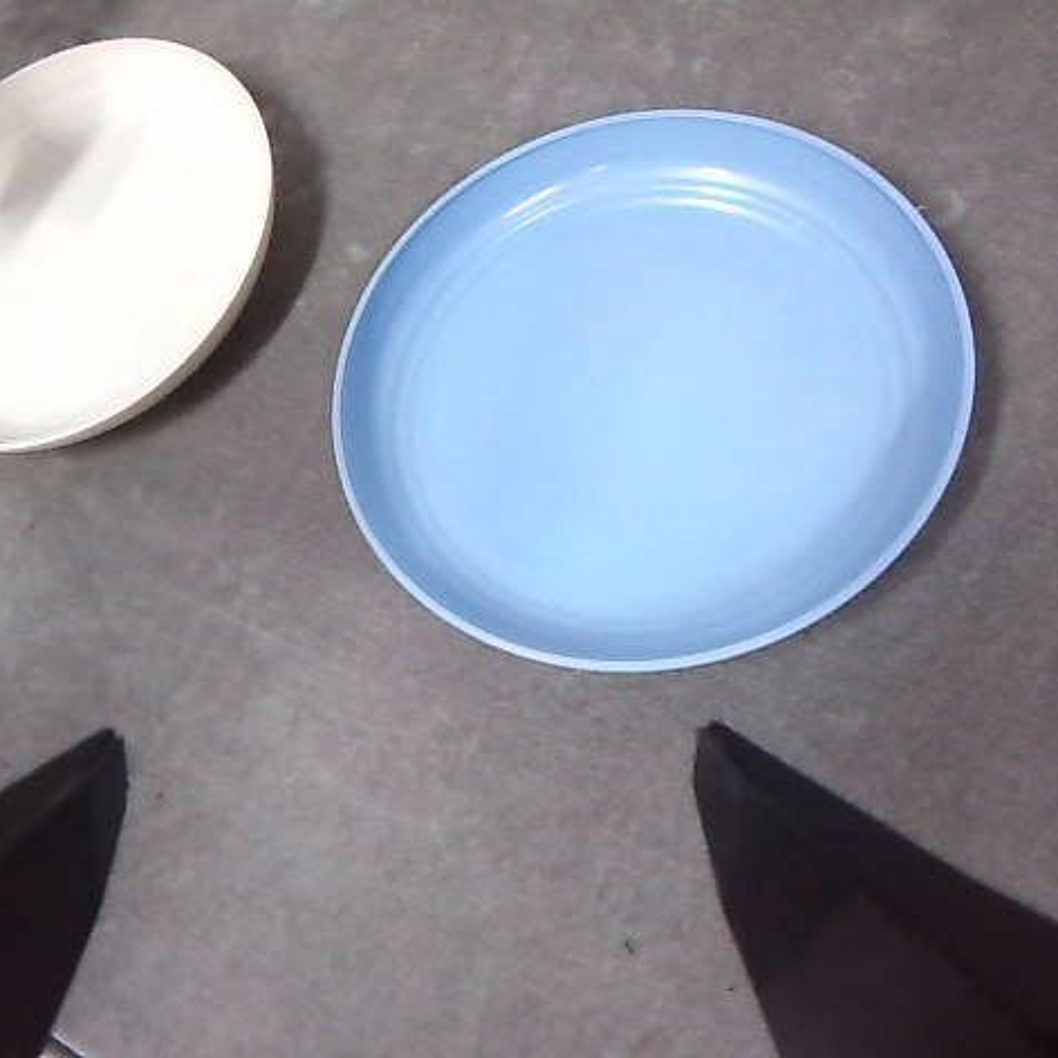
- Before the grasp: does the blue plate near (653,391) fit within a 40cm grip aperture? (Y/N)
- Y.
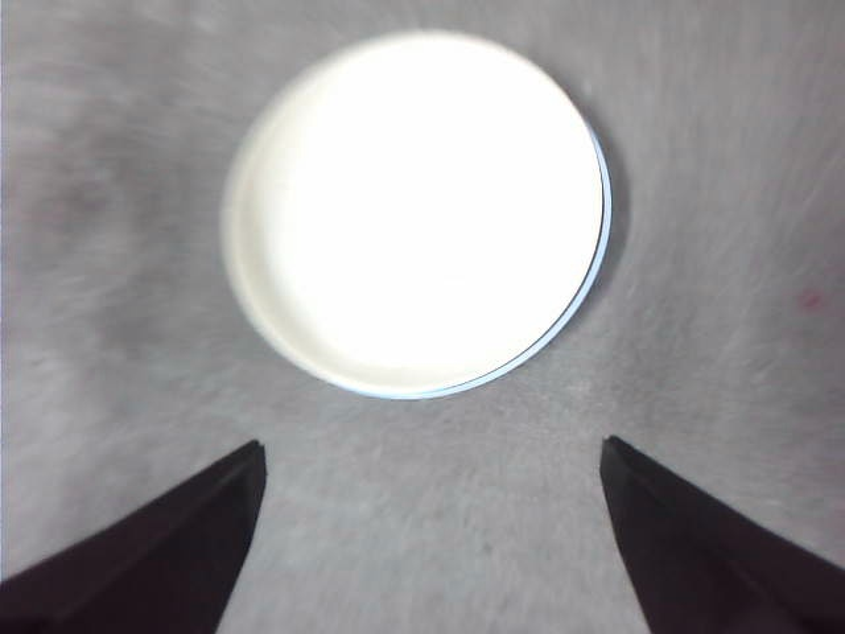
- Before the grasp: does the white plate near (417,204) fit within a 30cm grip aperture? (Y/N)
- Y.
